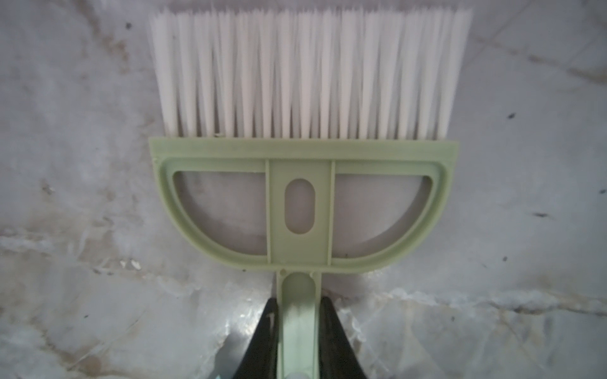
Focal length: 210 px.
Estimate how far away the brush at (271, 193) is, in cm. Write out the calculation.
Physical size ≈ 10.9 cm
Endpoints: (160, 193), (448, 193)
Size in the image = 448 - 160 = 288 px
Depth = focal length · physical size / size in the image = 210 · 10.9 / 288 = 7.9 cm
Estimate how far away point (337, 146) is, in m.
0.074
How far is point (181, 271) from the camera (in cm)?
9.6
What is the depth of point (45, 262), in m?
0.099
